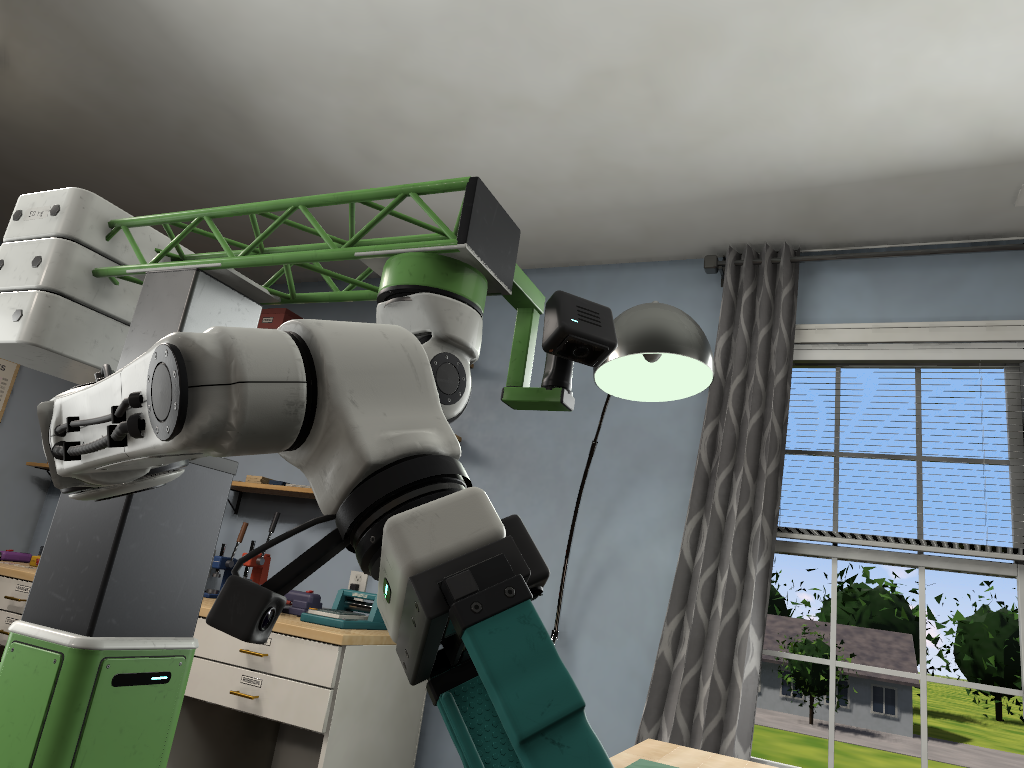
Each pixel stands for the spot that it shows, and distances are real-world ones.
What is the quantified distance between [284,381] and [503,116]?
2.02m

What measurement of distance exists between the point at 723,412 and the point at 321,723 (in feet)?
5.49

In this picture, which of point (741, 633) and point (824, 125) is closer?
point (824, 125)

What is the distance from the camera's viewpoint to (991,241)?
245.8 cm

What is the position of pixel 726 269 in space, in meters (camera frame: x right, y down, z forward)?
(0.801, -0.427, 2.682)

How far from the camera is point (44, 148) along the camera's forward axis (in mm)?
2777

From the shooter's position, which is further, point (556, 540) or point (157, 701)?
point (556, 540)

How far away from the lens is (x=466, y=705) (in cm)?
35.2

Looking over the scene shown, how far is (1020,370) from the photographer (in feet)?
7.79

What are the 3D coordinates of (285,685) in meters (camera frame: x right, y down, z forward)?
(-0.732, 0.974, 2.322)

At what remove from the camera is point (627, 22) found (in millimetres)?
1769

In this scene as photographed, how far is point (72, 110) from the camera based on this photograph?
8.186ft

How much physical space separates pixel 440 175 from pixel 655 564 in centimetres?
158.7

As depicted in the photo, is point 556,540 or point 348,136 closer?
point 348,136

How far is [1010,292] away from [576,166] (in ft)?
4.92

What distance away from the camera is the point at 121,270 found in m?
1.12

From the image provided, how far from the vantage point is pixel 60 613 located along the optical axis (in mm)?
922

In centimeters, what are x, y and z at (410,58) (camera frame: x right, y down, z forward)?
(-28.3, -90.7, 200.2)

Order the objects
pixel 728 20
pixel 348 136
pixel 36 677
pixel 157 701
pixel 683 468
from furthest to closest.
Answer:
pixel 683 468, pixel 348 136, pixel 728 20, pixel 157 701, pixel 36 677

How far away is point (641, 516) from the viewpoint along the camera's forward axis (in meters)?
2.65

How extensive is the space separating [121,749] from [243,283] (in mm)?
649

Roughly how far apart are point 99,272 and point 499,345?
2072 mm

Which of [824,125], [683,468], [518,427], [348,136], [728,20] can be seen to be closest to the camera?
[728,20]
